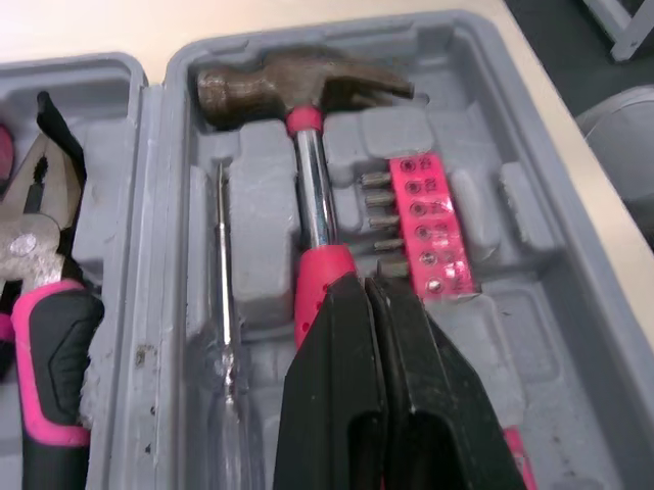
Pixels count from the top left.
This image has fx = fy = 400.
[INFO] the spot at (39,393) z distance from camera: 9.5 cm
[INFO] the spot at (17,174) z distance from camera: 12.9 cm
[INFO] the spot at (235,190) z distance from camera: 12.3 cm
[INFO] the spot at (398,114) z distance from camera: 13.0 cm
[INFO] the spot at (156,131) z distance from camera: 13.0 cm
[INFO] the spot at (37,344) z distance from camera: 9.9 cm
